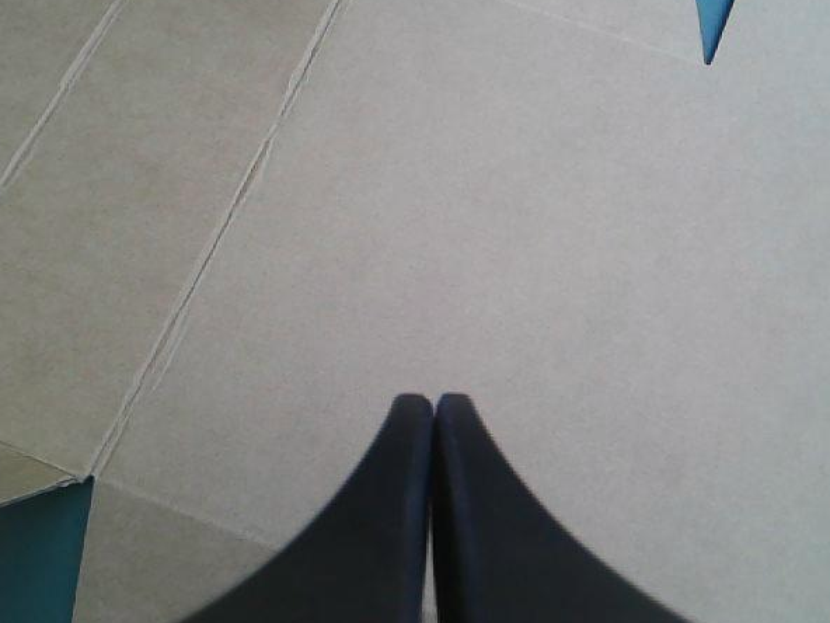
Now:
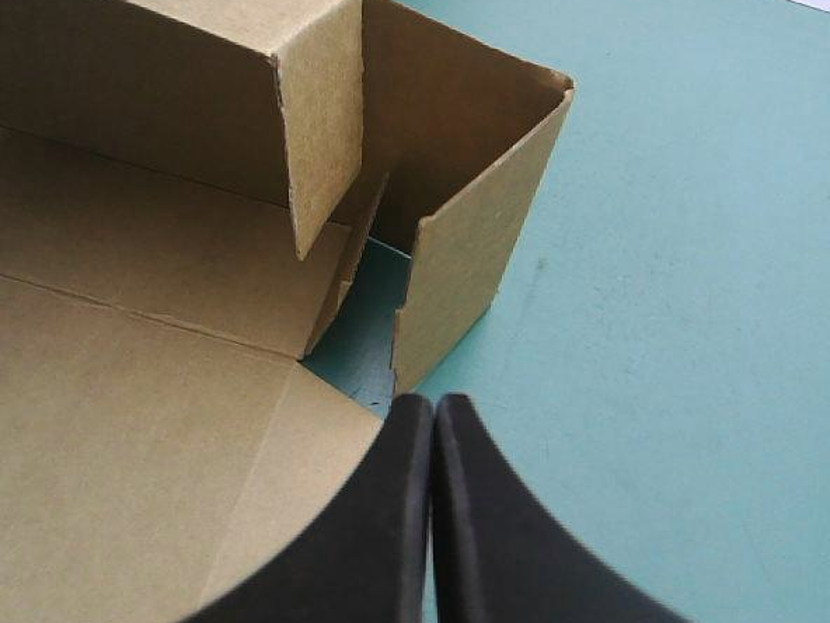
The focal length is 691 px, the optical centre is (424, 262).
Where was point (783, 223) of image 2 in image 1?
out of view
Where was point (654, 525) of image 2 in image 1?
[806, 400]
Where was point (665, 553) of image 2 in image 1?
[820, 435]
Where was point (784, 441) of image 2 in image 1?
out of view
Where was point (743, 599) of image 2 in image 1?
out of view
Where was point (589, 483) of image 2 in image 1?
[721, 347]
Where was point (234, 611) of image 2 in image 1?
on the gripper
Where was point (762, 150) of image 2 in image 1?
out of view
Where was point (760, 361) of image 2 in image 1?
out of view
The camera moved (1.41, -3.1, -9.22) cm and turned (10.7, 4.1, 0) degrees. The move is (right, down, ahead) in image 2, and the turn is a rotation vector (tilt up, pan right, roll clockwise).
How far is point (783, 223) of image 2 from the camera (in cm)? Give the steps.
In image 1: out of view, so can't triangulate
Depth by eye ≈ 49.8 cm
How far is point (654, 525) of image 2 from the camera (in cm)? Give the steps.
In image 1: (806, 400)
Lens distortion: small
Without the rotation = (806, 400) rotated by (-10.7, -4.1, 0) degrees = (763, 533)
Parallax in x = 763 − 654 = 109 px
Pixels from centre = 763 − 424 = 339 px
Depth = (focal length × move right − pixels from centre × move ahead) / parallax = (691 × 1.41 − 339 × (-9.22)) / 109 = (974.31 − (-3125.58)) / 109 = 4099.89 / 109 = 37.6 cm
